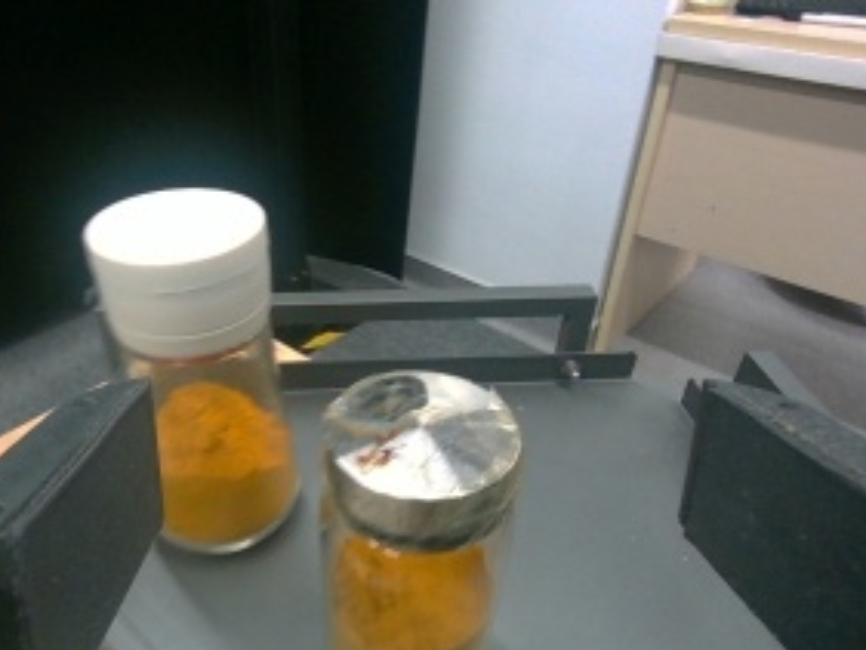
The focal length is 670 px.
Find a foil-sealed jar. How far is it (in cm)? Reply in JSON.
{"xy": [420, 429], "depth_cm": 18.7}
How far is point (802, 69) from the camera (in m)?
1.171
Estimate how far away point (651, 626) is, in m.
0.248
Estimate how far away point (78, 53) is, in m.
1.329
